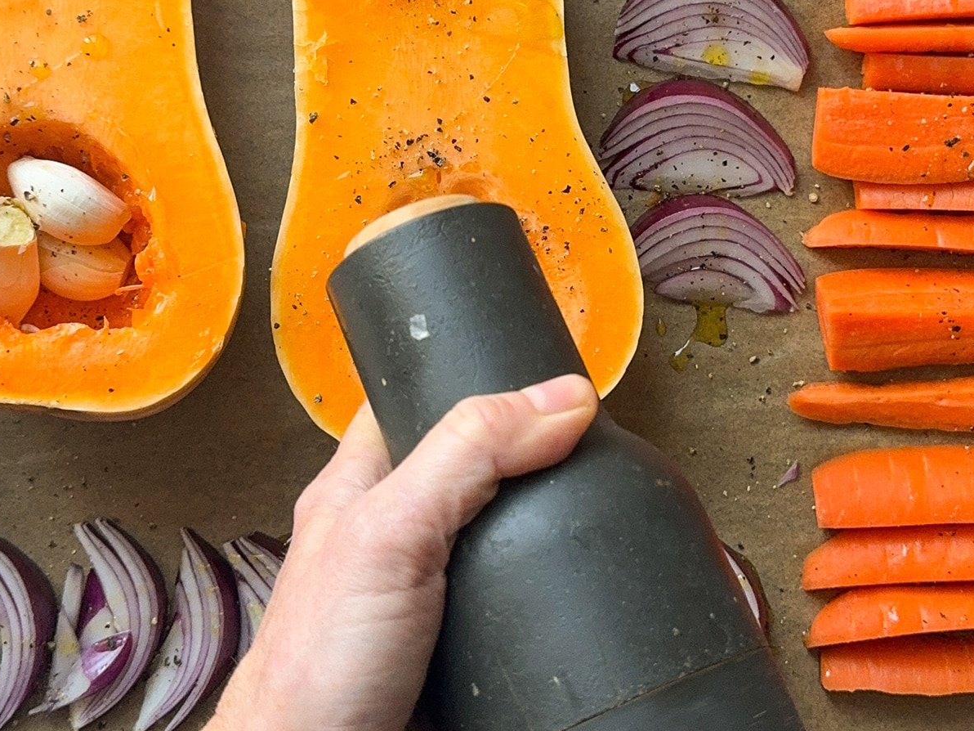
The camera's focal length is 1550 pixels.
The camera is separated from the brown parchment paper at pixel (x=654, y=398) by 0.50 m.
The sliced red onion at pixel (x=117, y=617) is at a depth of 0.49 m.
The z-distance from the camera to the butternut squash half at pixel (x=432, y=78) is 0.45 m.
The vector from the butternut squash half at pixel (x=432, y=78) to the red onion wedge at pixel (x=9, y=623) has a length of 0.22 m.
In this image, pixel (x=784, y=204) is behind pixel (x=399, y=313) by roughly 0.17 m.
